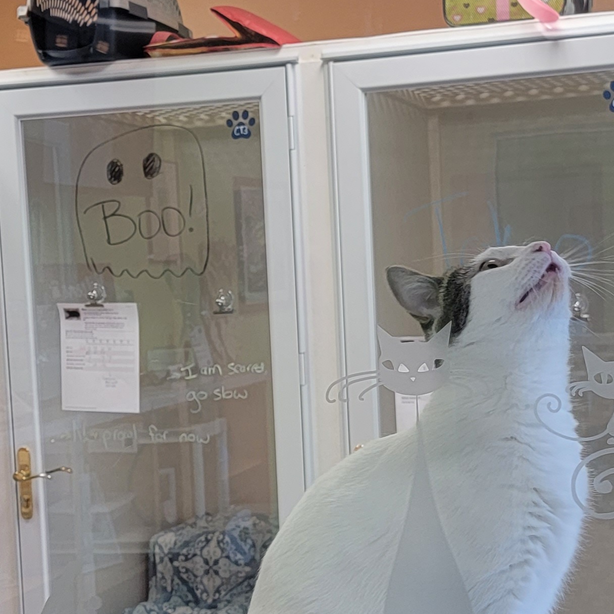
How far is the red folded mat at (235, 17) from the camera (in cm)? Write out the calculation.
Endpoints: (145, 50), (298, 37)
Actual size: about 18.3 cm
Size in the image = sqrt((298 - 145)^2 + (50 - 37)^2) = 154 px
Focal length: about 1290 px
Depth = focal length * actual size / size in the image = 1290 * 18.3 / 154 = 153.3 cm
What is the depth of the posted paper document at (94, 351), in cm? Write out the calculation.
Endpoints: (98, 303), (98, 411)
Actual size: about 14.8 cm
Size in the image = 411 - 303 = 108 px
Depth = focal length * actual size / size in the image = 1290 * 14.8 / 108 = 176.8 cm
